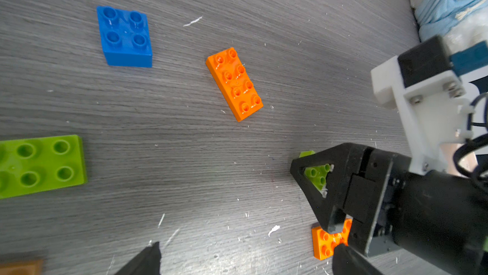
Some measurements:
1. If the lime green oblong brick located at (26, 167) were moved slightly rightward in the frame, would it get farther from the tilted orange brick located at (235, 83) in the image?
no
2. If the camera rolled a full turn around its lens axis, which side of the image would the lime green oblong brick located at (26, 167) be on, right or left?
left
